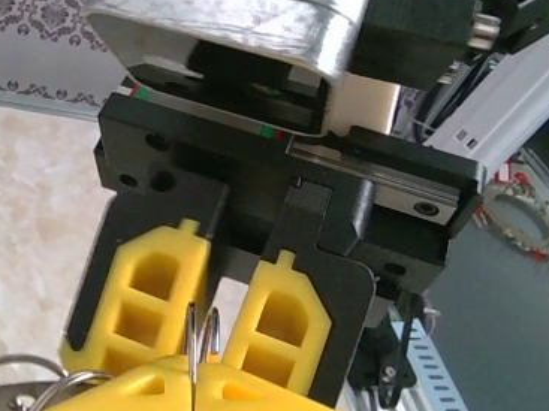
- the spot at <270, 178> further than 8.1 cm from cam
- Yes.
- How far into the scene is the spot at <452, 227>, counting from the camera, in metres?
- The depth of the spot at <452, 227> is 0.160 m.
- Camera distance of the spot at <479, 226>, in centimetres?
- From the lens, the spot at <479, 226> is about 83.2 cm away.
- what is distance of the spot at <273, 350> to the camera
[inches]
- The distance between the lens and the spot at <273, 350> is 5.1 in.
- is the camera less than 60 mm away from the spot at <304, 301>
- No.
